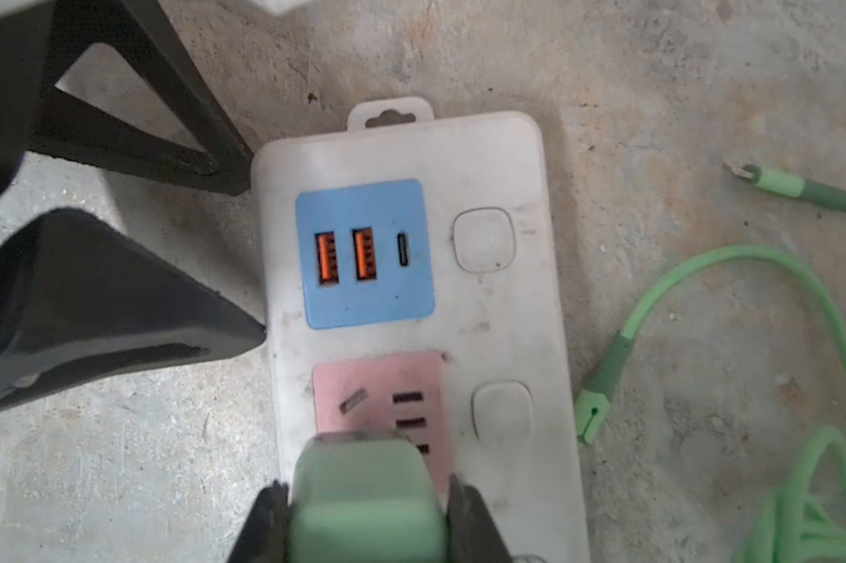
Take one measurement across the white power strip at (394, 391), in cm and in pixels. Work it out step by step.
Physical span ≈ 7.6 cm
Edges: (275, 405), (567, 373)
Span in the image = sqrt((567 - 275)^2 + (405 - 373)^2) = 294 px
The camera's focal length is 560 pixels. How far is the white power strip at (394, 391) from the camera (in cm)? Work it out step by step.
Distance from the camera = focal length * physical span / span in the image = 560 * 7.6 / 294 = 14.5 cm
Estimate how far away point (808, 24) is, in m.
0.17
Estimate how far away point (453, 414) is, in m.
0.14
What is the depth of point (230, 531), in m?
0.18
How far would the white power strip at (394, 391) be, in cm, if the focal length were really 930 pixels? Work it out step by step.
Distance from the camera = focal length * physical span / span in the image = 930 * 7.6 / 294 = 24.0 cm
